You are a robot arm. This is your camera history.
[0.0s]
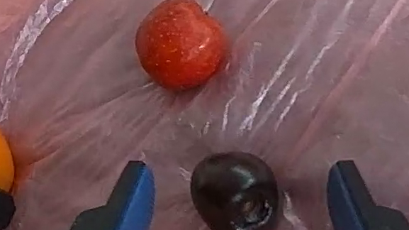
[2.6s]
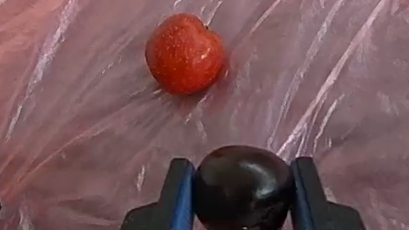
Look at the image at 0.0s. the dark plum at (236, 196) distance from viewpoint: 123 millimeters
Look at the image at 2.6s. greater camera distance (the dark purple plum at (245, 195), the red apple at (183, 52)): The red apple
